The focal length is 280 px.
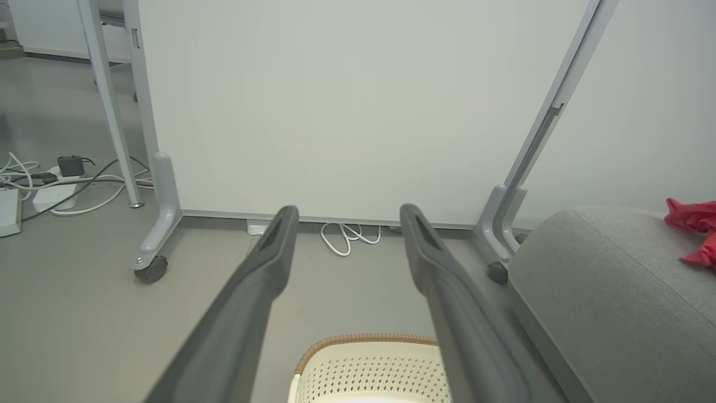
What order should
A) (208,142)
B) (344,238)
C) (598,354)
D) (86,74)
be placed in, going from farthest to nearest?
(86,74) → (344,238) → (208,142) → (598,354)

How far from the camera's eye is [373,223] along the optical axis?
33.65 inches

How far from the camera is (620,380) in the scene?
1.295 ft

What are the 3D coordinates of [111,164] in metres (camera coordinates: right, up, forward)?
(-0.926, 0.108, 0.988)

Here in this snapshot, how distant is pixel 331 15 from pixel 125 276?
759 mm

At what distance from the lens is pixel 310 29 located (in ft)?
1.863

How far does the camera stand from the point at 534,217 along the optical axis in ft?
3.122

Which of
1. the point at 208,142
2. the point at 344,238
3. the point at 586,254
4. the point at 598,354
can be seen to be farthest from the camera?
the point at 344,238

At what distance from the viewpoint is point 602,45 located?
659 millimetres

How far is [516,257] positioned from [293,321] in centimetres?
55.5

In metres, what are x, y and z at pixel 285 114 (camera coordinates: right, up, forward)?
(-0.175, 0.189, 0.650)

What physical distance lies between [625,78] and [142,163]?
1.650 m

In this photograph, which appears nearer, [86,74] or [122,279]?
[122,279]

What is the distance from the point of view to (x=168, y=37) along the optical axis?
0.537m

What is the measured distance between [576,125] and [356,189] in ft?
2.189

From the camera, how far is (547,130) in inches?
30.26

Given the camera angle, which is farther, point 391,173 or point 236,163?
point 391,173

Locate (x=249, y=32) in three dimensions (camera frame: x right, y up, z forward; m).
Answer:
(-0.224, 0.334, 0.554)

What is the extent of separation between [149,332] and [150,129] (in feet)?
1.465

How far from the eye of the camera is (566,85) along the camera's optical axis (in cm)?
71.0

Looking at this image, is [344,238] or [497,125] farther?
[344,238]

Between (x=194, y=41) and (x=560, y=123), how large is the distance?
947mm

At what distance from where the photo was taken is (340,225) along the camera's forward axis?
2.996ft
